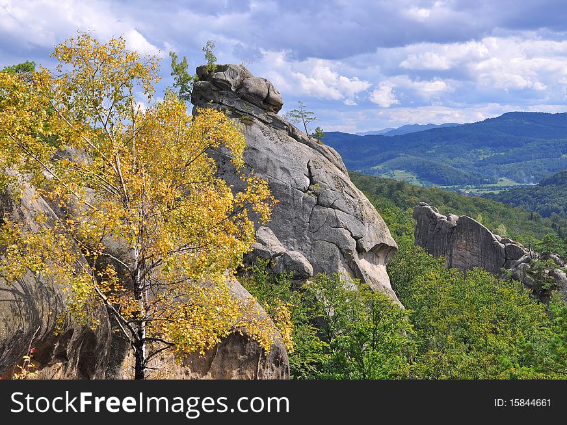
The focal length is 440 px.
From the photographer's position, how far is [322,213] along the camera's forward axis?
38755 millimetres

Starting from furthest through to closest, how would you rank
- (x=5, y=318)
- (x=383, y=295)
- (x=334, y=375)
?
(x=383, y=295)
(x=334, y=375)
(x=5, y=318)

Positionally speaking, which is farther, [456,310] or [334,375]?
[456,310]

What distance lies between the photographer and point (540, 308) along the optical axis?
46542 millimetres

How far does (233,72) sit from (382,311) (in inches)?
1037

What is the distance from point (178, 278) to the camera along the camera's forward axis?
1560cm

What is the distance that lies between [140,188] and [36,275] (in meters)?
3.92

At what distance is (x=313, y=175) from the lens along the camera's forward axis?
40.2 meters

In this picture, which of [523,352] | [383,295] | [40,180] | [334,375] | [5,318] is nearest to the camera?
[5,318]

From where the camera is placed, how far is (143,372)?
48.5ft

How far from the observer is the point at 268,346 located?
51.4ft

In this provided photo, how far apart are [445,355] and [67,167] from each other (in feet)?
83.8

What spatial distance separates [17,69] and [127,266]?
4328 cm

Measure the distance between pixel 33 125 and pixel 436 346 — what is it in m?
31.4

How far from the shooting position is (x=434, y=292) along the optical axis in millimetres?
45712

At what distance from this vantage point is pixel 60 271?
39.8 ft

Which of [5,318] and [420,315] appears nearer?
[5,318]

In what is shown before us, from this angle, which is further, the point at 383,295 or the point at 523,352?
the point at 383,295

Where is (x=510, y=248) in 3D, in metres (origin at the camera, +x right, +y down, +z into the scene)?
(37.21, 5.92, 72.25)

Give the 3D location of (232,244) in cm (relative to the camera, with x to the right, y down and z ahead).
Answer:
(-163, 100, 1401)

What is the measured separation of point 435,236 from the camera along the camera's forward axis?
79.5 meters

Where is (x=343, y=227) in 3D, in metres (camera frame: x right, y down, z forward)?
(5.33, 1.35, 39.01)

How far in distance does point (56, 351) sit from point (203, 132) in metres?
9.29
